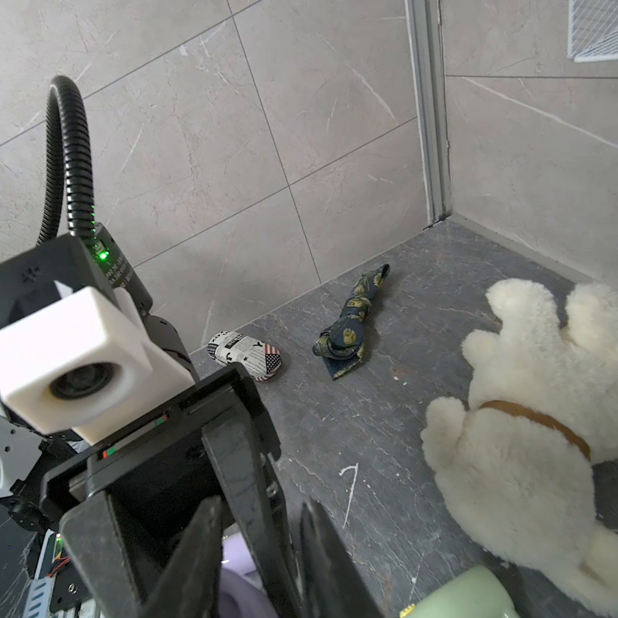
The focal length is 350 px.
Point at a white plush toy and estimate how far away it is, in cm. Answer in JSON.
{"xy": [575, 389], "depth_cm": 29.1}
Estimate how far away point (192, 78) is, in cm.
54.7
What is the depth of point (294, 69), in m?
0.57
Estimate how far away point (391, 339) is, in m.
0.53
